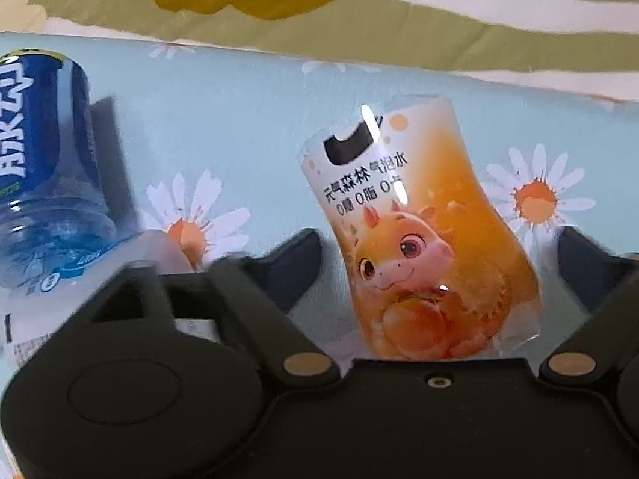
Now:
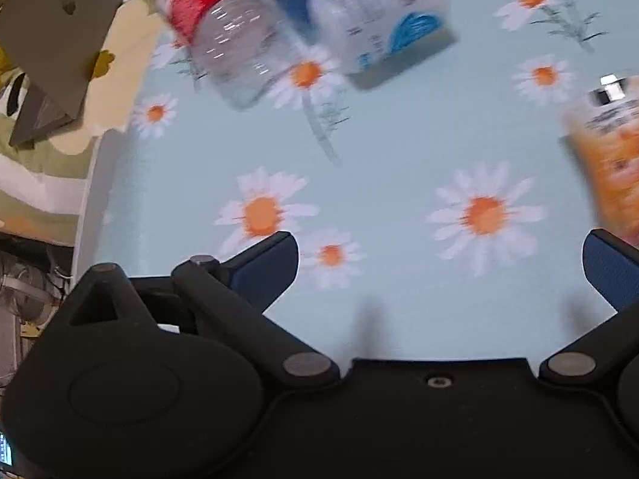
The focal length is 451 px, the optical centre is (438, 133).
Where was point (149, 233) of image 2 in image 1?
out of view
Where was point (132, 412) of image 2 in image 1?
on the gripper
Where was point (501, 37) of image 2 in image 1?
hidden
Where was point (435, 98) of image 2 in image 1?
hidden
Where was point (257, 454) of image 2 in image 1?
on the gripper
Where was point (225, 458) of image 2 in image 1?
on the gripper
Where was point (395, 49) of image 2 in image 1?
hidden
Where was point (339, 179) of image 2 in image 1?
out of view
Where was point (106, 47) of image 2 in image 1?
out of view
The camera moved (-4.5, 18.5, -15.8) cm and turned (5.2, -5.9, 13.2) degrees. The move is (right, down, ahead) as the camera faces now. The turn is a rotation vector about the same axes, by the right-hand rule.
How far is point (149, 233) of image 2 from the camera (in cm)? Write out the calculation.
Match in image 1: out of view, so can't triangulate
Depth by eye: about 24.3 cm
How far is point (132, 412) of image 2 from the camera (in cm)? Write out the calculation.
Match in image 1: it moves with the camera, so can't triangulate
Depth by eye: about 4.1 cm
